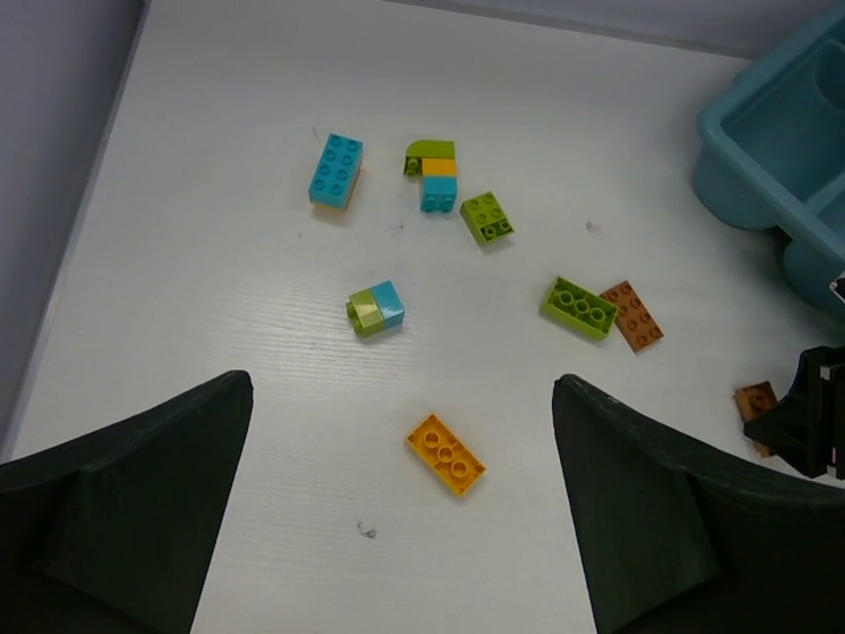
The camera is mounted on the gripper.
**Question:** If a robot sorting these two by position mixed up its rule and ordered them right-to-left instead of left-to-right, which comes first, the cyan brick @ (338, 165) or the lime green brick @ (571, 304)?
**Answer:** The lime green brick

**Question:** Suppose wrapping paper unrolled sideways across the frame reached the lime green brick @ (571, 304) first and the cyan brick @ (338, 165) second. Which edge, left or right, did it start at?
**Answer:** Right

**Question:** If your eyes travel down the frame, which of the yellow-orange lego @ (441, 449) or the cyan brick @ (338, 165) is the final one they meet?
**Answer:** The yellow-orange lego

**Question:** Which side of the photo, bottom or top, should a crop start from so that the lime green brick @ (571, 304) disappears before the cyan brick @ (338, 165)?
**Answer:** Bottom

